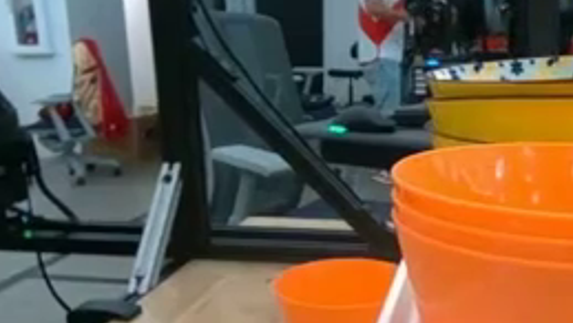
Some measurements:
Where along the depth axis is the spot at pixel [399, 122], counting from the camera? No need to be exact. The distance between the camera and the spot at pixel [399, 122] comes out to 53 inches.
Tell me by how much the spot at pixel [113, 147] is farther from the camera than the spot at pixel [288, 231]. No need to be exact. From the camera, the spot at pixel [113, 147] is more distant than the spot at pixel [288, 231] by 174 inches.
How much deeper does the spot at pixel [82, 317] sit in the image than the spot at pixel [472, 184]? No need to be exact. Along the optical axis, the spot at pixel [82, 317] lies beyond the spot at pixel [472, 184] by 16 inches.
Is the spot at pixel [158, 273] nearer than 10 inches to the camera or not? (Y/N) N
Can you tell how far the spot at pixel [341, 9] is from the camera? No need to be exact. The z-distance from the camera to the spot at pixel [341, 9] is 239 inches.
